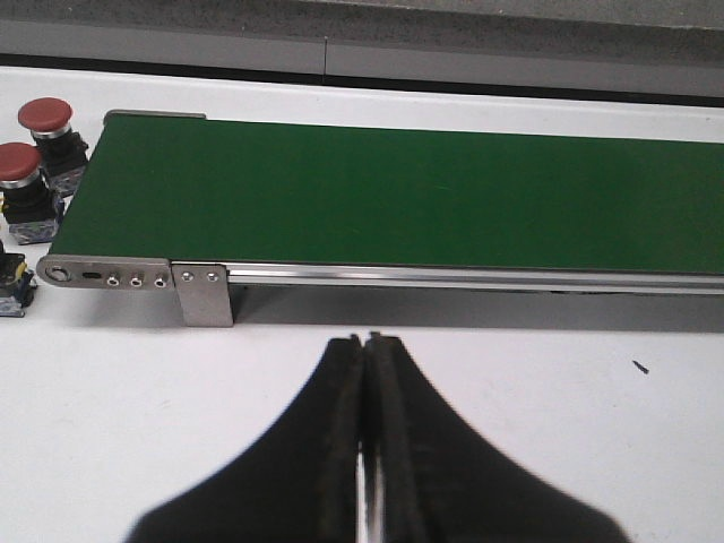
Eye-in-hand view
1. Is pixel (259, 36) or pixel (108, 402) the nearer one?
pixel (108, 402)
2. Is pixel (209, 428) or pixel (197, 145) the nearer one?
pixel (209, 428)
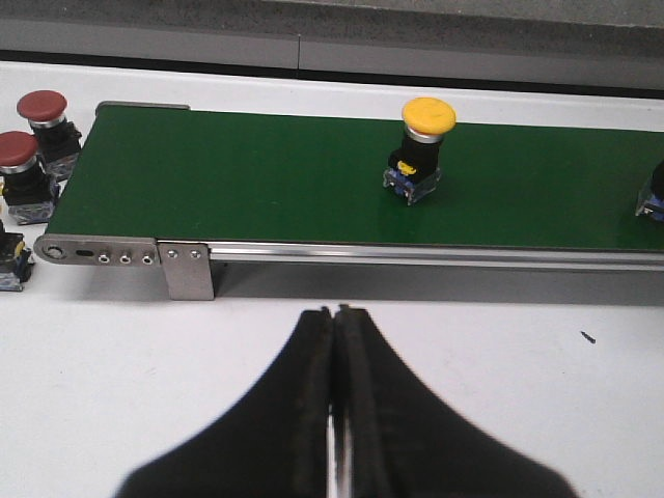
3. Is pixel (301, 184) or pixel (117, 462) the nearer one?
pixel (117, 462)
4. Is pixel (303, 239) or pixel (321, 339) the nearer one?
pixel (321, 339)
